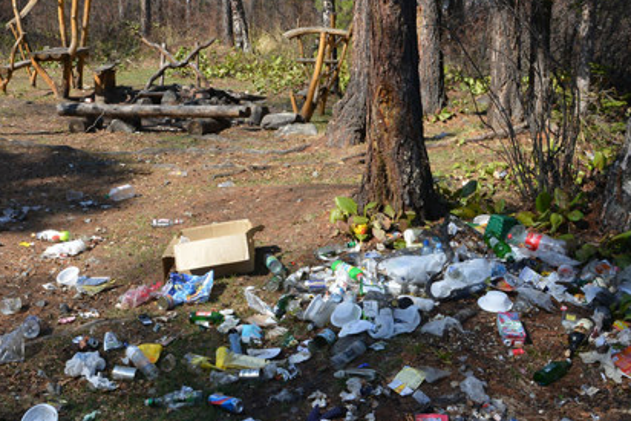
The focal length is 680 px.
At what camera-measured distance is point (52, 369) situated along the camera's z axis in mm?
3510

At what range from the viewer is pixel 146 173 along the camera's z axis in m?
7.61

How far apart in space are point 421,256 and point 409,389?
116 cm

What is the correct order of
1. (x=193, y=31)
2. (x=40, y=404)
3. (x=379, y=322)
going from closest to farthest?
(x=40, y=404)
(x=379, y=322)
(x=193, y=31)

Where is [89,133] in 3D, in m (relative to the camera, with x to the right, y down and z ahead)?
(-3.38, -1.14, 9.88)

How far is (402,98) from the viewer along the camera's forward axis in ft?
15.4

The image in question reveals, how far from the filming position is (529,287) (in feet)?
13.3

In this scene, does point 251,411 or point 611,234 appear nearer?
point 251,411

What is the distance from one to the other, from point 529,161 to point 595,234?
973 mm

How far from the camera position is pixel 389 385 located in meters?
3.31

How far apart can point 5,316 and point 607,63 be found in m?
9.58

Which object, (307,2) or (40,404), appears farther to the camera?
(307,2)

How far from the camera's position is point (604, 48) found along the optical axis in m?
11.0

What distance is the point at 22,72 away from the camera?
15.4 metres

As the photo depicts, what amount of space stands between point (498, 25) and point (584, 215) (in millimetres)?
3810

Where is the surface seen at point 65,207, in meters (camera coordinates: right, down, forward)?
(-2.42, -0.03, 6.40)

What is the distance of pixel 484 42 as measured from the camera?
8.40 meters

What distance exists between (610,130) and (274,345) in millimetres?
4149

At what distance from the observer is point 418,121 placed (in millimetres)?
4750

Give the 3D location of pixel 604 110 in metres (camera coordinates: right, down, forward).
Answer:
(3.46, -1.23, 8.66)

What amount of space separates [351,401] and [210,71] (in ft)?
45.9

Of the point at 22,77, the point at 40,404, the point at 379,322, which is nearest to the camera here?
the point at 40,404

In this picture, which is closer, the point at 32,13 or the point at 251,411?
the point at 251,411
